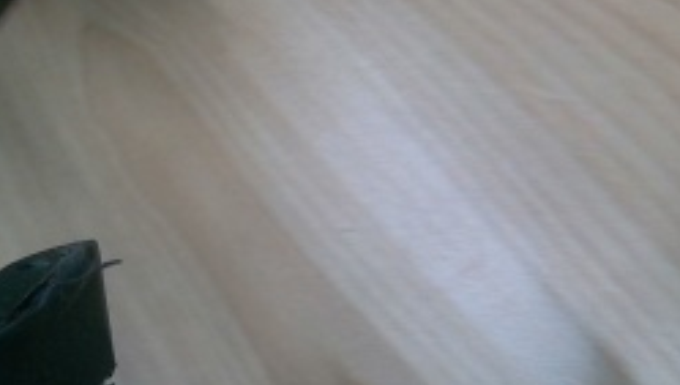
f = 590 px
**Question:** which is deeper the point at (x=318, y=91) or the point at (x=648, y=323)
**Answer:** the point at (x=318, y=91)

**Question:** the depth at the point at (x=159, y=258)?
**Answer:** 139 mm

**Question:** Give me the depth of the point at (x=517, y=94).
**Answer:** 147 mm

